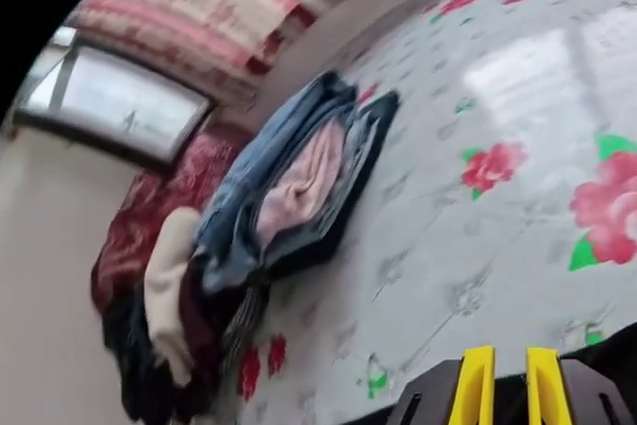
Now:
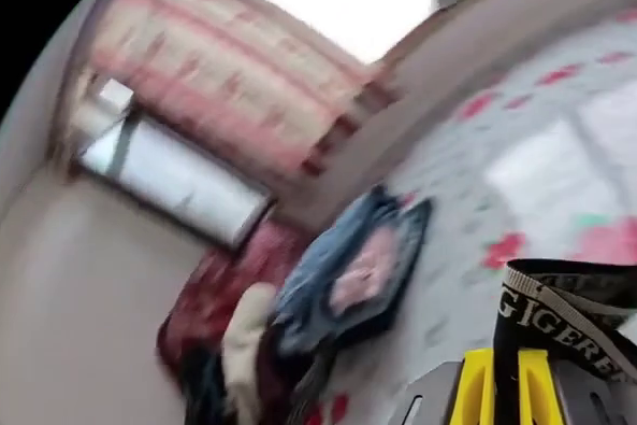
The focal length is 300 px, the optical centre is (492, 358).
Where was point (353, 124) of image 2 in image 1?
[313, 14]
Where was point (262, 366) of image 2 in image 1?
[187, 308]
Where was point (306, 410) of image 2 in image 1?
[241, 353]
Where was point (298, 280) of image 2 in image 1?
[219, 200]
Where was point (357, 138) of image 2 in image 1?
[315, 29]
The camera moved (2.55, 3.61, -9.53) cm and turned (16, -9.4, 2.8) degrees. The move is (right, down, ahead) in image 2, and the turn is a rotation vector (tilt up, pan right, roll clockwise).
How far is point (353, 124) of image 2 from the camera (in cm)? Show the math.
Match in image 1: (313, 14)
Lens distortion: too large to triangulate
Depth ≈ 107.7 cm
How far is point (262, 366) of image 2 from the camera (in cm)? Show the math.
Match in image 1: (187, 308)
Lens distortion: too large to triangulate
Depth ≈ 59.4 cm
